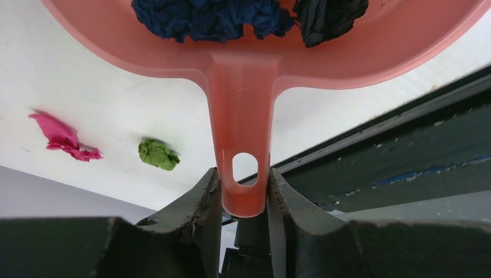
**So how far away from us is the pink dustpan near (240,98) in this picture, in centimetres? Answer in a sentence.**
Seen from the camera, the pink dustpan near (240,98) lies at a depth of 10.5 cm.

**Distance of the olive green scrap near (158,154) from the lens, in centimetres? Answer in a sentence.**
The z-distance from the camera to the olive green scrap near (158,154) is 25.2 cm.

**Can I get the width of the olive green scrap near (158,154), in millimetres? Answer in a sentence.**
The width across the olive green scrap near (158,154) works out to 28 mm.

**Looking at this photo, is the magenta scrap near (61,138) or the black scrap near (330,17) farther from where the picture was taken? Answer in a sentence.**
From the camera's viewpoint, the farther of the magenta scrap near (61,138) and the black scrap near (330,17) is the magenta scrap.

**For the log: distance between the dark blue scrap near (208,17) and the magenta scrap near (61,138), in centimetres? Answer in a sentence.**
A string stretched from the dark blue scrap near (208,17) to the magenta scrap near (61,138) would measure 27.6 cm.

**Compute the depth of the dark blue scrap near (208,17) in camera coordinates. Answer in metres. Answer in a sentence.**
The dark blue scrap near (208,17) lies at roughly 0.090 m from the camera.

